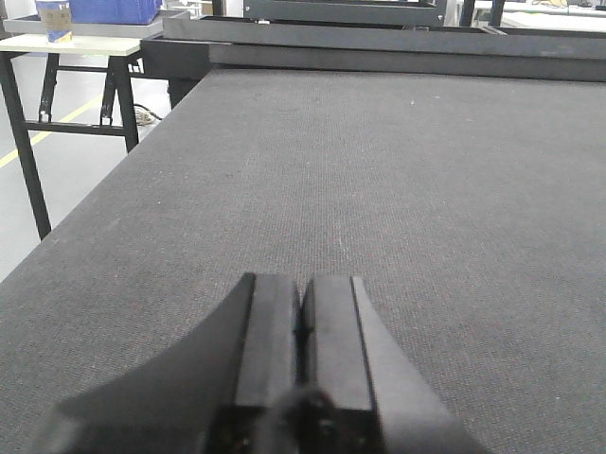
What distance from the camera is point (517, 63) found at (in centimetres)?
96.5

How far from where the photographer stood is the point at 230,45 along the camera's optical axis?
952 mm

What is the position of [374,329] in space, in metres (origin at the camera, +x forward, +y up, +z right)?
(0.096, -0.025, 0.017)

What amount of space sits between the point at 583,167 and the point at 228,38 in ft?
2.29

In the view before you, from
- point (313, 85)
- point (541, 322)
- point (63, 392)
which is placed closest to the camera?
point (63, 392)

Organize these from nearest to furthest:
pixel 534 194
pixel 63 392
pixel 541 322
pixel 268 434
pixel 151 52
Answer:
pixel 268 434 → pixel 63 392 → pixel 541 322 → pixel 534 194 → pixel 151 52

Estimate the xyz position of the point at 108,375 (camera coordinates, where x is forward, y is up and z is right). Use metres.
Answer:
(0.243, -0.088, -0.095)

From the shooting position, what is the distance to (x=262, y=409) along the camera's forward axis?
71mm

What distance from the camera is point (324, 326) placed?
95mm

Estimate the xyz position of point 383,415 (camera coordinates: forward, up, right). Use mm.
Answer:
(69, -31, 13)

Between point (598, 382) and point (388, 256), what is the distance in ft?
0.53

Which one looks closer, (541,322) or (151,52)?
(541,322)

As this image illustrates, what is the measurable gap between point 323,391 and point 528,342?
24.9 cm

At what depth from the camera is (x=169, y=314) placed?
293 millimetres

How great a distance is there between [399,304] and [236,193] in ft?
0.65

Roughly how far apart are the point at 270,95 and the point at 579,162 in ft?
1.50

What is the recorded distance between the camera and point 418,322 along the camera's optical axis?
0.30 m

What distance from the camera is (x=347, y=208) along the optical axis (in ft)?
1.41

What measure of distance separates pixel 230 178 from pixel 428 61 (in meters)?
0.67

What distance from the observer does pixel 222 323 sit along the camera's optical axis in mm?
94

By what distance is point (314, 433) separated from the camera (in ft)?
0.24

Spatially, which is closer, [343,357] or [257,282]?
[343,357]

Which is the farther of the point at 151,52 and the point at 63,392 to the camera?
the point at 151,52
